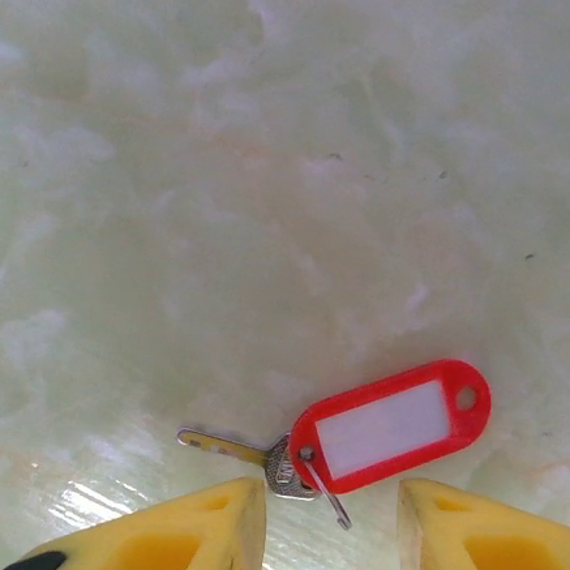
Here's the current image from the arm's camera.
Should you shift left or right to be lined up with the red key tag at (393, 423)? right
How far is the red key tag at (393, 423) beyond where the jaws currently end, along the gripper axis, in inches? 0.9 inches
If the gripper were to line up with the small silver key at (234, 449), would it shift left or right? left
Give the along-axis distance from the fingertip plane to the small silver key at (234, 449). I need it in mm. 17 millimetres
